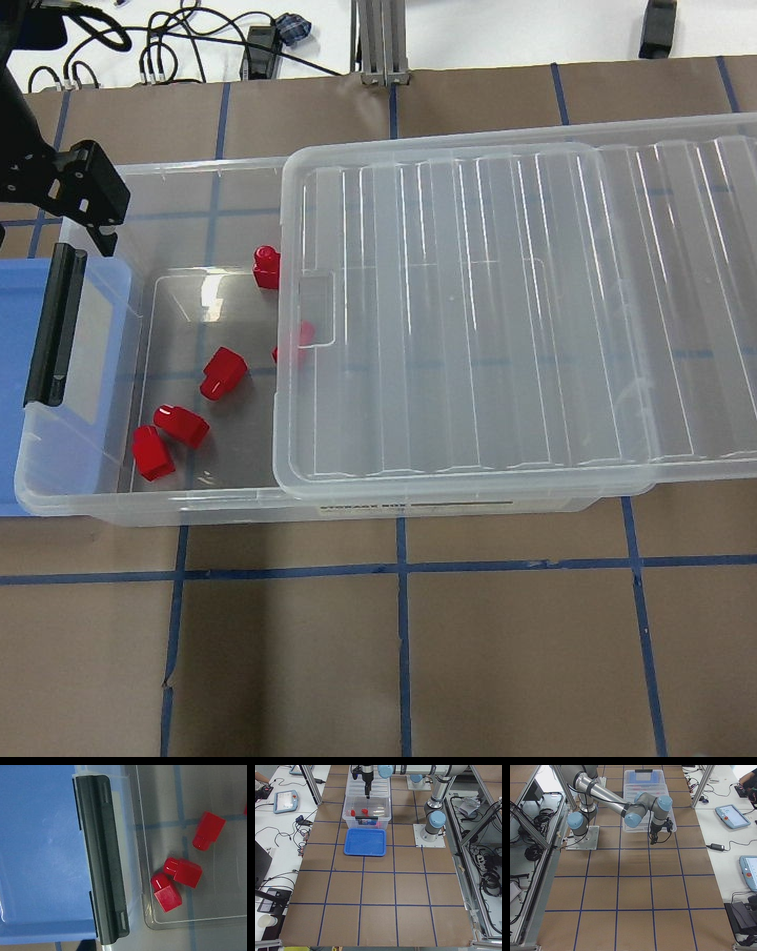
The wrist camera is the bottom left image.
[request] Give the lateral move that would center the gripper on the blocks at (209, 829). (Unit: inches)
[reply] right: 2.5 in
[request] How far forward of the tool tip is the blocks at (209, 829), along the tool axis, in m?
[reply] 0.258 m
